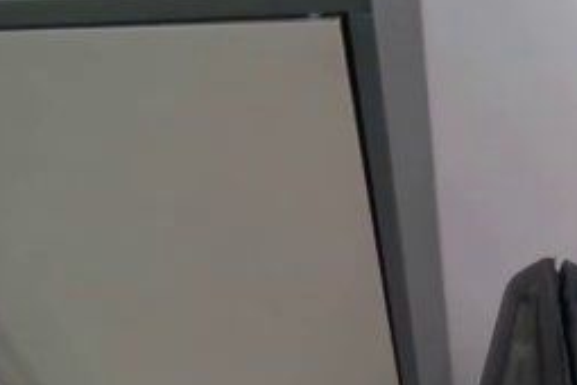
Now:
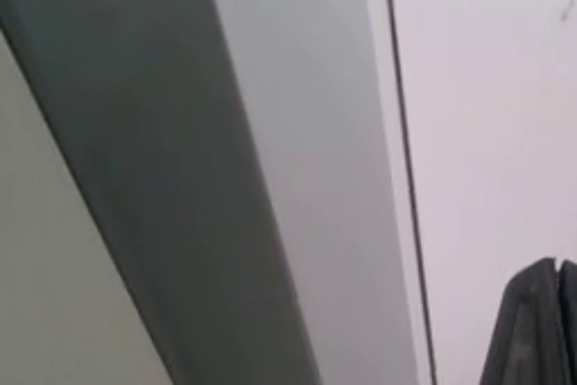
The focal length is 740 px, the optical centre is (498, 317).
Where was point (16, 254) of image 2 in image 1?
[286, 339]
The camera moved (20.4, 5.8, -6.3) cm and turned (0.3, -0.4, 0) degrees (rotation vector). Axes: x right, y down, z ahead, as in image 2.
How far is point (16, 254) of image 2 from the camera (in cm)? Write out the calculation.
Same point in image 1: (286, 339)
Lens distortion: small
With the camera's turn undone = (286, 339) rotated by (-0.3, 0.4, 0) degrees = (292, 343)
Disparity in x = 292 - 16 = 276 px
Pixels from centre = 292 - 498 = -206 px
Depth = (focal length * move right - pixels from centre * move ahead) / disparity = (740 * 20.4 - (-206) * (-6.3)) / 276 = (15096 - 1297.8) / 276 = 13798.2 / 276 = 50.0 cm
